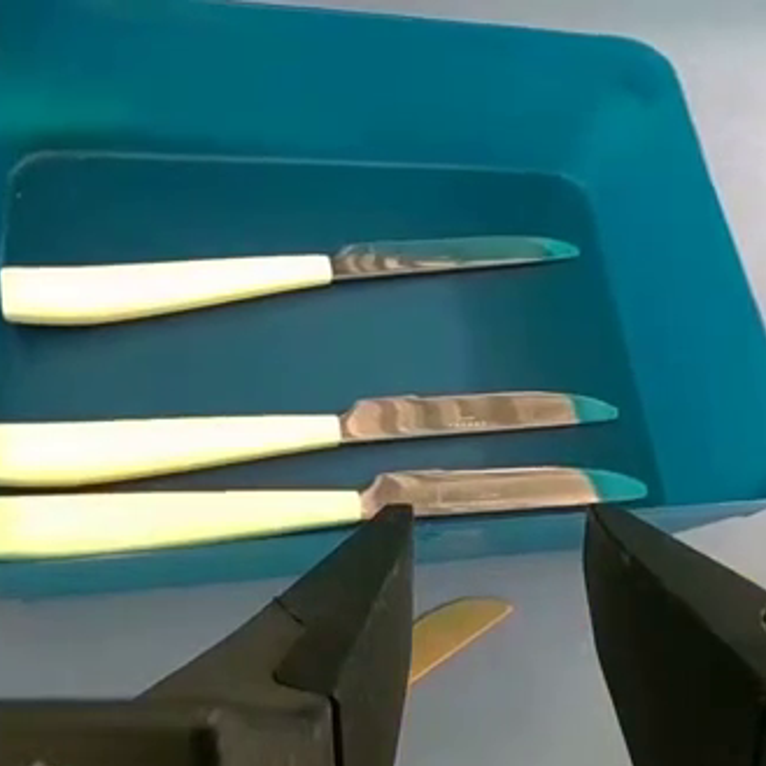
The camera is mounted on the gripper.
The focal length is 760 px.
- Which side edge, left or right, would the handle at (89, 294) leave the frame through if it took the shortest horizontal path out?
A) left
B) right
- A
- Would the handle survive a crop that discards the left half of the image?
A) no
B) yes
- A
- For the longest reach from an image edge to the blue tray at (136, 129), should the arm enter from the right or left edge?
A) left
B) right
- B
